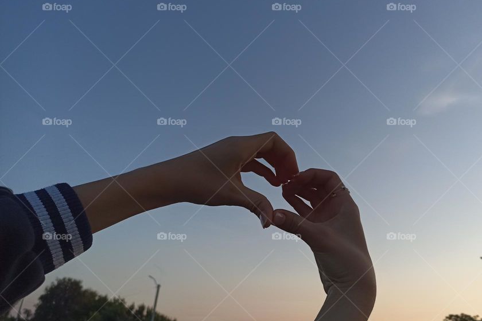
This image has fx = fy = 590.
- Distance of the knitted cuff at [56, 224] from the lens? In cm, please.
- About 72.5 centimeters
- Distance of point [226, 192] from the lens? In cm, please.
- About 95.8 centimeters
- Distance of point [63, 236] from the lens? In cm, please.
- About 73.1 centimeters
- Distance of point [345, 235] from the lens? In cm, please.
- About 94.3 centimeters
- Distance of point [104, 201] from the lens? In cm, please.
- About 79.0 centimeters
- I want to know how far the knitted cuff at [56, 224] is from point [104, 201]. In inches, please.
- About 3.2 inches
